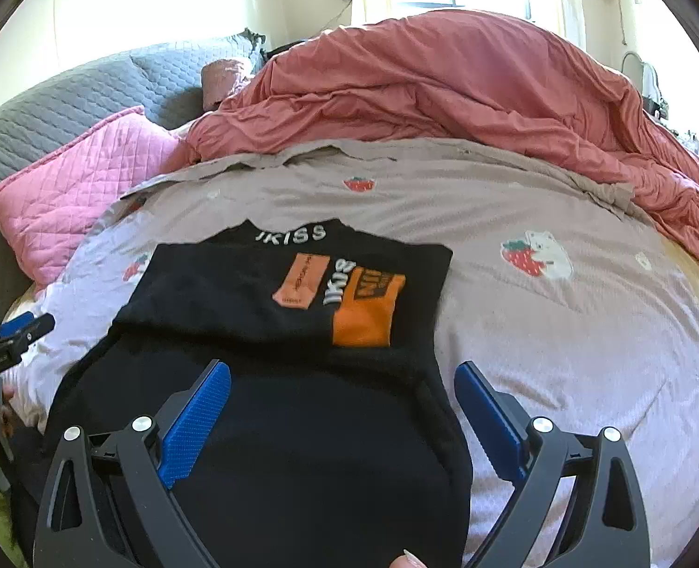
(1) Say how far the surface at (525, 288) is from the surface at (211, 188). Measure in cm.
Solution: About 60.5 cm.
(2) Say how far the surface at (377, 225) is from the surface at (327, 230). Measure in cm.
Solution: About 6.8 cm.
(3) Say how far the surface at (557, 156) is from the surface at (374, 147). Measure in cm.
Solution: About 38.5 cm.
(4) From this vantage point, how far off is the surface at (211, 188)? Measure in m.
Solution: About 0.549 m.
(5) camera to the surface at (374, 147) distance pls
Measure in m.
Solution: About 0.548 m.
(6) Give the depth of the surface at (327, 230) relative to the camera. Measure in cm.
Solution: About 36.3 cm.
